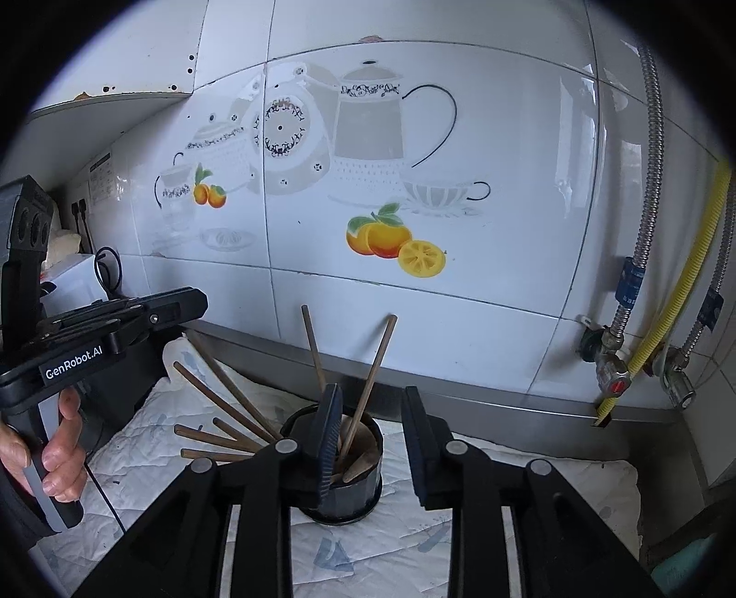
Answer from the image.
Input: What depth does the camera see point [433, 315] at? Reply in plain English.
Output: The depth is 29.3 cm.
Input: What's the distance to the chopstick holder from the camera position? Reply in plain English. Answer "none" if you can't see it.
Output: It's 21.3 cm away.
Input: Is point [452, 192] in excess of 40 cm from the lens? Write 1 for yes and 0 for no.
Output: 0
